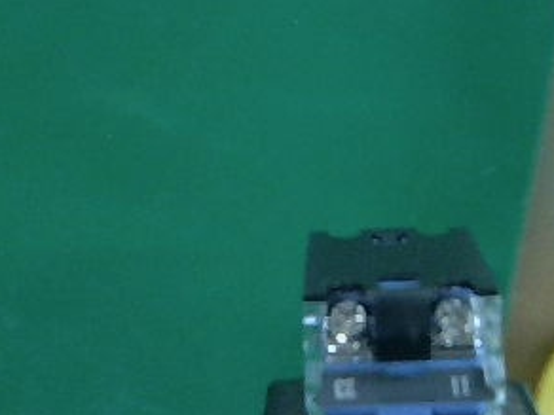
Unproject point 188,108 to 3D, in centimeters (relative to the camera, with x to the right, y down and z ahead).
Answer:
(-2.0, -2.2, 19.7)

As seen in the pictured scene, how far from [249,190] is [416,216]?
40mm

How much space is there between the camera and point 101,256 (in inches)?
8.17

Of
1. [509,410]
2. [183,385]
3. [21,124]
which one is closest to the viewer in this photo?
[509,410]

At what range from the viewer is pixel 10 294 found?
20.9 centimetres

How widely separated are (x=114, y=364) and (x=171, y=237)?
3.4cm

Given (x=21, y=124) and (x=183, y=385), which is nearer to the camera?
(x=21, y=124)

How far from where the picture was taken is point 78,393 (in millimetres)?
218

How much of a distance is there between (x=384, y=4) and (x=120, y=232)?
79 millimetres

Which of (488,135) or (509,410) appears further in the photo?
(488,135)

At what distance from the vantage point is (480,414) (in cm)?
13.3

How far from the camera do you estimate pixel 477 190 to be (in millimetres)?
205

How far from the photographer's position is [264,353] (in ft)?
0.712

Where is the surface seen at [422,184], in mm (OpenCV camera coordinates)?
(34, -5, 205)

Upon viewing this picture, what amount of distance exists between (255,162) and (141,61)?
34 millimetres

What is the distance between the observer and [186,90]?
0.642 feet

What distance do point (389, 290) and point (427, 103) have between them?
0.236ft

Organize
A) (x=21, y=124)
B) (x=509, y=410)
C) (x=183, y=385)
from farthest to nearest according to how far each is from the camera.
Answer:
(x=183, y=385)
(x=21, y=124)
(x=509, y=410)

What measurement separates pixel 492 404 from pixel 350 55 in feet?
0.296

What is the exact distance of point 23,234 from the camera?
0.672ft

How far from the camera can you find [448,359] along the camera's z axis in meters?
0.137

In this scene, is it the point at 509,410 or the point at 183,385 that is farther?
the point at 183,385

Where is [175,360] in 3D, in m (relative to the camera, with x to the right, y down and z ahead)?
(-0.024, 0.036, 0.217)
